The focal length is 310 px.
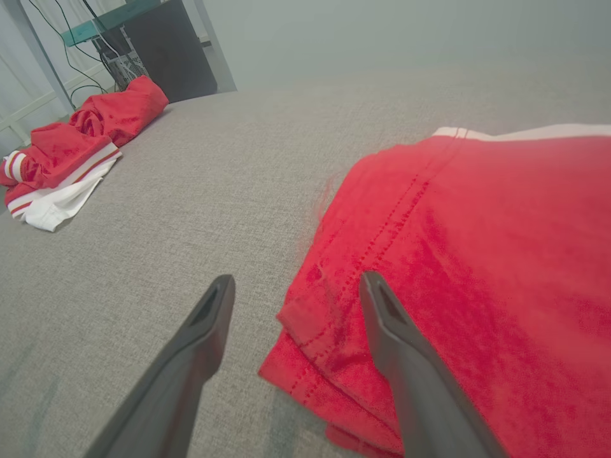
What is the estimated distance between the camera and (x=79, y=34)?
1.13 metres

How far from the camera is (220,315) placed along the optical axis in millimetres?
86

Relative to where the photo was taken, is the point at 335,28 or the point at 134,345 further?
the point at 335,28

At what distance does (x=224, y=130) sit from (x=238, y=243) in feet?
0.59

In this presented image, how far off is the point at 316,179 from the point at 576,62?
225mm

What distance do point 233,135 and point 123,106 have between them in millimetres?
222

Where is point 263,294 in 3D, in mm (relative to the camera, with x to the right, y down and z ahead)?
(-22, 35, 162)

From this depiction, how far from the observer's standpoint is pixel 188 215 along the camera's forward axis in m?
0.23

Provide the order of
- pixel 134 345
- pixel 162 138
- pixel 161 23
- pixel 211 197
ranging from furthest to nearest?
pixel 161 23 > pixel 162 138 > pixel 211 197 > pixel 134 345

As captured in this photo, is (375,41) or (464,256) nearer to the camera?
(464,256)

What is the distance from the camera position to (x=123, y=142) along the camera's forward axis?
0.40 meters

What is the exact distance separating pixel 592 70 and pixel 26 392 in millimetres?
441

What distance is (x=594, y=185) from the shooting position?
0.10m

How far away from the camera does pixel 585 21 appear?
0.49 metres

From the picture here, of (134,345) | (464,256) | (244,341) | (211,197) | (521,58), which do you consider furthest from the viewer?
(521,58)

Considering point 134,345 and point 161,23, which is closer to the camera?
point 134,345

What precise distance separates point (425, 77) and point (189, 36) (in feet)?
5.75

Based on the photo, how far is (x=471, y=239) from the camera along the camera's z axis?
0.10 m

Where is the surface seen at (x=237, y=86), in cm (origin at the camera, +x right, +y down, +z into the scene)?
(-18.2, -37.5, 85.3)

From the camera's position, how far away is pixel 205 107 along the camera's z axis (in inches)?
16.80

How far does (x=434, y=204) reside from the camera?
109 millimetres

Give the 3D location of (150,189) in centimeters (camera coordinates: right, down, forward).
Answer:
(-13.9, -3.5, 28.0)

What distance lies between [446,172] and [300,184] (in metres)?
0.11
